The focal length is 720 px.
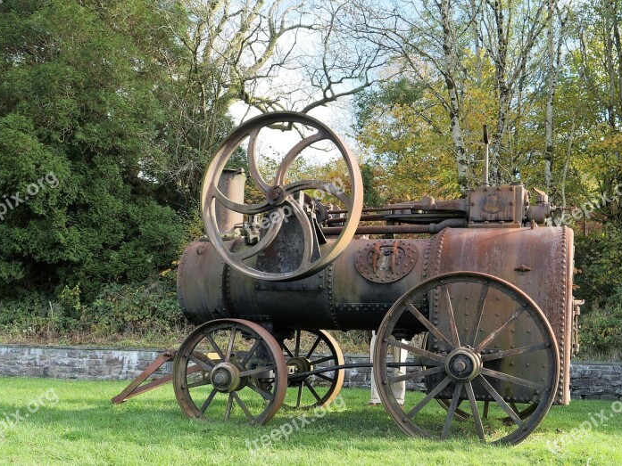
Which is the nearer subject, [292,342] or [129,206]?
[292,342]

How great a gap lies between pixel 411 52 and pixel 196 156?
613cm

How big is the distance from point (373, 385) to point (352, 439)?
3219mm

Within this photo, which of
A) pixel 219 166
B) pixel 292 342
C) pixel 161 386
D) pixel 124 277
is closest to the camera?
pixel 219 166

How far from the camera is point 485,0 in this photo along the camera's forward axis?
13.7 meters

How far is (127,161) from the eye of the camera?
16.7 meters

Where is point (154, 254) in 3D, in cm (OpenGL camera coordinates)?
(-347, -48, -1612)

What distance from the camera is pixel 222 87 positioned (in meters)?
18.7

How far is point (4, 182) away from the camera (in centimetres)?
1442

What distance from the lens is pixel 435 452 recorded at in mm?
5537

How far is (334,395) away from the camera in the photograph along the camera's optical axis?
28.2 feet

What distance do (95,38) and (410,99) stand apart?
8911 millimetres

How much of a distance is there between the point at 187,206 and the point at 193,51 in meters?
3.81

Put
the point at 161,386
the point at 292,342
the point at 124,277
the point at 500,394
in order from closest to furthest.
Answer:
the point at 500,394, the point at 161,386, the point at 292,342, the point at 124,277

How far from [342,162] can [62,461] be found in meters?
15.4

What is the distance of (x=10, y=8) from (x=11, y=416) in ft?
39.9

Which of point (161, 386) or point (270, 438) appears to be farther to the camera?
point (161, 386)

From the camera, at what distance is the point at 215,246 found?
6.99 m

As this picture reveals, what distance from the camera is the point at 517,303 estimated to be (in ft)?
19.9

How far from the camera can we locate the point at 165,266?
53.6 feet

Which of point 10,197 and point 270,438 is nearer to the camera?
point 270,438

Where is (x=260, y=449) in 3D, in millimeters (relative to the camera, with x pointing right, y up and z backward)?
(-404, -1724, -5761)

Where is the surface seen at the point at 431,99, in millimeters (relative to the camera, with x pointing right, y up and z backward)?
(2920, 3244, -17527)
